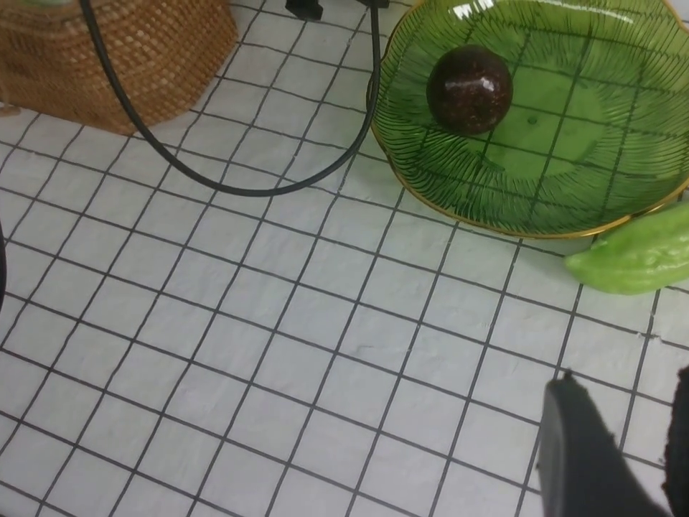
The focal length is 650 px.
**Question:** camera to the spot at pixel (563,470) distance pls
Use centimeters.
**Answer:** 8.3 cm.

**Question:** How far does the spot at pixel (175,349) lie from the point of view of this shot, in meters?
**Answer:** 0.472 m.

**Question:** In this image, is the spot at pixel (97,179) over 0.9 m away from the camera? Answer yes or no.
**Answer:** No.

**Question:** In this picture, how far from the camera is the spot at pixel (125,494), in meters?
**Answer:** 0.431 m.

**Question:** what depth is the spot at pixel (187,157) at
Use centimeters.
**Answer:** 54.6 cm.

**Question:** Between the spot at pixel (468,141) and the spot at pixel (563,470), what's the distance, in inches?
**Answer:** 17.7 in.

